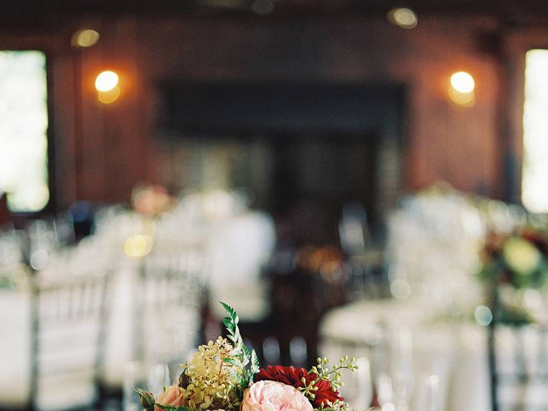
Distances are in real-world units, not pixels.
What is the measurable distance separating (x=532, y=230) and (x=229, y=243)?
453 cm

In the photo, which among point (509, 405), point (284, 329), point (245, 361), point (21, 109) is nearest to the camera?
point (245, 361)

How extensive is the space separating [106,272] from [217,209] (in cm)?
467

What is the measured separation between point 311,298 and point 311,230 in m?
2.82

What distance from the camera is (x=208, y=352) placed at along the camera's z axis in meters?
1.12

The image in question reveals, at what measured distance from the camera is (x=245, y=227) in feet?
25.5

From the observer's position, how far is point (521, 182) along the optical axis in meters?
9.63

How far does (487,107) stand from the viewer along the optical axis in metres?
9.84

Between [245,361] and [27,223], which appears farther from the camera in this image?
[27,223]

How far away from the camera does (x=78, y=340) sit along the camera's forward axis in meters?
3.16

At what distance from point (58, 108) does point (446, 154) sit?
5.47 meters

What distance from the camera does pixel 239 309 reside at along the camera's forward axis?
20.1 feet

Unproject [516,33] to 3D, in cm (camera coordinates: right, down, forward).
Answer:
(332, -235, 949)

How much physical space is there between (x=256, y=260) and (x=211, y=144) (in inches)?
110

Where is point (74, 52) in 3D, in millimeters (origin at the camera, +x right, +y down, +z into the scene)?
(-2760, -2115, 9726)

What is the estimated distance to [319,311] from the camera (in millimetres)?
6665

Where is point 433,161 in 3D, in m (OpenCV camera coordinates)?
(2.25, -0.62, 9.82)

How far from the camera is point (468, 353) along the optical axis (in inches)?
106

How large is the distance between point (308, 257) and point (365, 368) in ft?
21.6

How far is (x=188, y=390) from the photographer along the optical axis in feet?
3.67

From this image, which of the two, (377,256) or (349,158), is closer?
(377,256)

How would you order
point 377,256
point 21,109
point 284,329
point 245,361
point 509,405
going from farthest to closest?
point 21,109, point 377,256, point 284,329, point 509,405, point 245,361

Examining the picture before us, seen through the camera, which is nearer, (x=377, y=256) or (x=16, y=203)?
(x=377, y=256)
